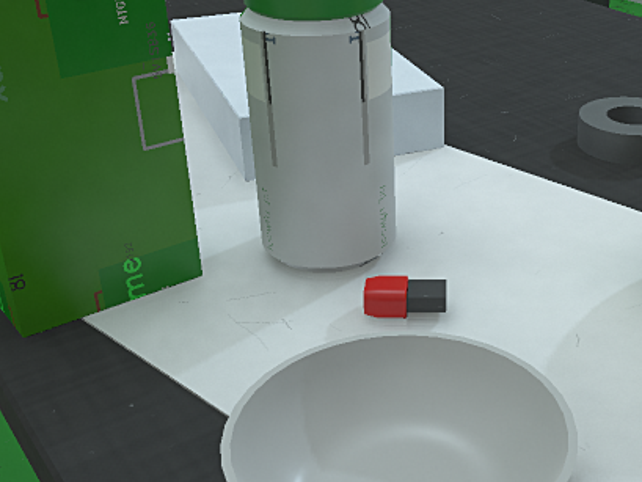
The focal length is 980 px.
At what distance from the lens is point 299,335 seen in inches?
16.86

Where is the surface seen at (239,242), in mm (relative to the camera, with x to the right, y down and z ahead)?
(-41, 1, 507)

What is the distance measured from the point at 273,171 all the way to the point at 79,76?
94 millimetres

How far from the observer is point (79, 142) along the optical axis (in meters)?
0.419

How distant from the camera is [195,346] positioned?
426 mm

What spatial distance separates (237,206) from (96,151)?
13.0 centimetres

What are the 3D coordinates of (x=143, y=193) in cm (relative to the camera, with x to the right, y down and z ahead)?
(-7.7, -2.1, 44.4)

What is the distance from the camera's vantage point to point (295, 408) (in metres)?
0.353

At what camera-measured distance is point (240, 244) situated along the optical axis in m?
0.505

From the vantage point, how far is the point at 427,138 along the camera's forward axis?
0.594m

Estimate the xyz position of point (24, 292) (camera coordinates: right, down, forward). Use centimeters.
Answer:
(-12.4, 2.2, 43.2)

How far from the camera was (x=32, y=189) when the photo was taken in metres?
0.416

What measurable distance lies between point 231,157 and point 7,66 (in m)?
0.218

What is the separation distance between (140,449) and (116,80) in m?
0.152

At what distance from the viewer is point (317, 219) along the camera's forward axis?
45.4 cm

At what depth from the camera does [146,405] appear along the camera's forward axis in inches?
15.50
